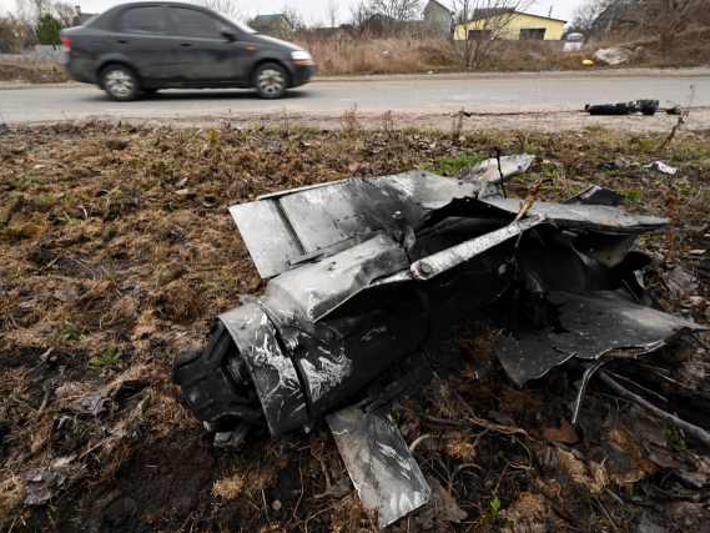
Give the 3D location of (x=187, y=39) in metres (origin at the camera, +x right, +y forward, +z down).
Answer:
(-3.08, 6.84, -4.18)

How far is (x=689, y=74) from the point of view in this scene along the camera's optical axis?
12.7 metres

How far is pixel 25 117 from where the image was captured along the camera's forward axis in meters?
5.98

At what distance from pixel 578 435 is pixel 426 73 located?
1390cm

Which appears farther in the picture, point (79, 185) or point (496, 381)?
point (79, 185)

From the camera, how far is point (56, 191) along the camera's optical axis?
3.41 meters

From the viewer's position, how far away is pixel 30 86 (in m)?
9.66

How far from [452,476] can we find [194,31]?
8.14 metres

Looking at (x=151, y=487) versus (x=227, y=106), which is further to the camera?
(x=227, y=106)

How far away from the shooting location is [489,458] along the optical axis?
5.06 feet

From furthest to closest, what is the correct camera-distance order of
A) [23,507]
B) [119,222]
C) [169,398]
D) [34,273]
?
[119,222] → [34,273] → [169,398] → [23,507]

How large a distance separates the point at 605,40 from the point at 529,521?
79.6ft

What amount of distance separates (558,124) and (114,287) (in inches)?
253

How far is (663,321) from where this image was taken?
1518 millimetres

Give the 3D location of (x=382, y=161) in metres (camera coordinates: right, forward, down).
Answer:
(0.30, 4.21, -1.17)

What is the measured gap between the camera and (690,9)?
634 inches

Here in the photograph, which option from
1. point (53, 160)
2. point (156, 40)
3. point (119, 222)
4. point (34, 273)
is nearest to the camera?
point (34, 273)

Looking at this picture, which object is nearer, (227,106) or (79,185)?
(79,185)

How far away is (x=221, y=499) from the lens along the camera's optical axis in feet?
4.54

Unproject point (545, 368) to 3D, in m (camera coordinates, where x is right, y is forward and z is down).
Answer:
(0.69, 1.41, 0.37)

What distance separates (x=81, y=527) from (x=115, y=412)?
17.9 inches

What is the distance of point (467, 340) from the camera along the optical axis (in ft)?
6.71

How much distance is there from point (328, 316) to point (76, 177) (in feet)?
12.3
